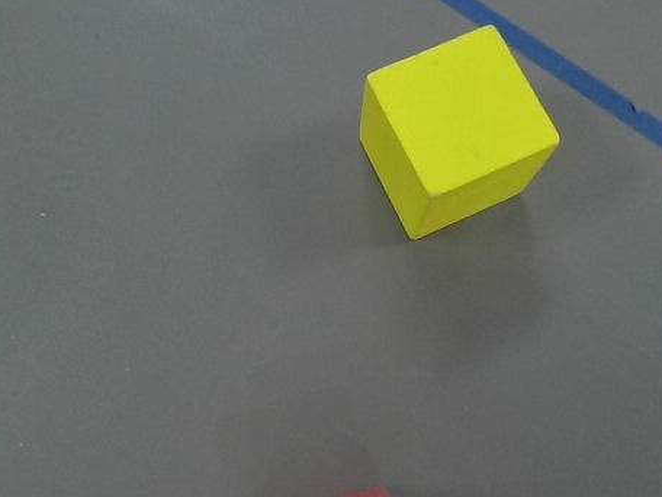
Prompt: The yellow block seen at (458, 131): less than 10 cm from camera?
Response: Nope.

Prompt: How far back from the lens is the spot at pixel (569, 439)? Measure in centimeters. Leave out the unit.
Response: 25.0

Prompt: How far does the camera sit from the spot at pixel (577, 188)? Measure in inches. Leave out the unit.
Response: 10.8

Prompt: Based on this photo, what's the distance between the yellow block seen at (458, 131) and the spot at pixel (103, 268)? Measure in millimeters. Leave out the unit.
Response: 147

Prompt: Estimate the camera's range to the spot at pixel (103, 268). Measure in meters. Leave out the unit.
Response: 0.268

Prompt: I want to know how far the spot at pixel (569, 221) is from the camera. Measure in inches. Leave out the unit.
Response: 10.6

